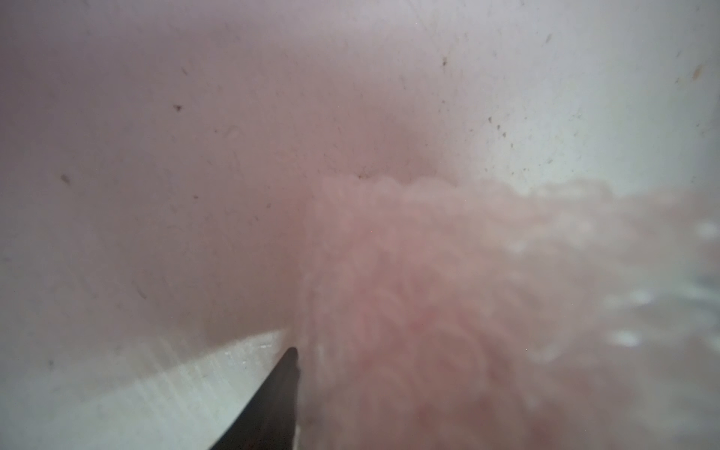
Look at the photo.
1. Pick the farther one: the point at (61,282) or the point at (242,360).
The point at (242,360)
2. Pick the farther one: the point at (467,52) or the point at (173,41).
The point at (467,52)
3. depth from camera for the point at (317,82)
8.2 centimetres
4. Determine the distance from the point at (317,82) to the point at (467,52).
6.0 centimetres
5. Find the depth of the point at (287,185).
8.8 centimetres
